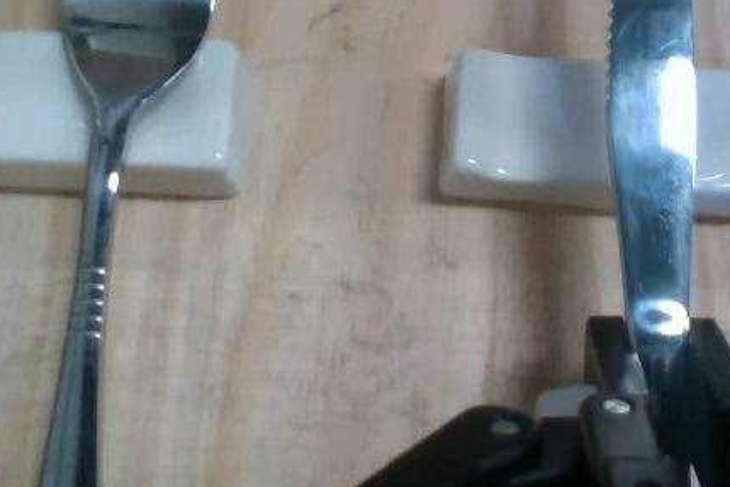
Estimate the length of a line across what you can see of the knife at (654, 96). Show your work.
True size: about 1.5 cm
Edges: (610, 96), (696, 96)
Size in pixels = 696 - 610 = 86 px
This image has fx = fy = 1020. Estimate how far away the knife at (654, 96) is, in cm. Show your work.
Distance = focal length * true size / size in pixels = 1020 * 1.5 / 86 = 17.8 cm
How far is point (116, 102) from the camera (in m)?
0.219
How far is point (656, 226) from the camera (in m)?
0.175
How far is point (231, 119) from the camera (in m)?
0.226
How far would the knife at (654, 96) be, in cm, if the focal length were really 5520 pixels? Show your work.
Distance = focal length * true size / size in pixels = 5520 * 1.5 / 86 = 96.3 cm
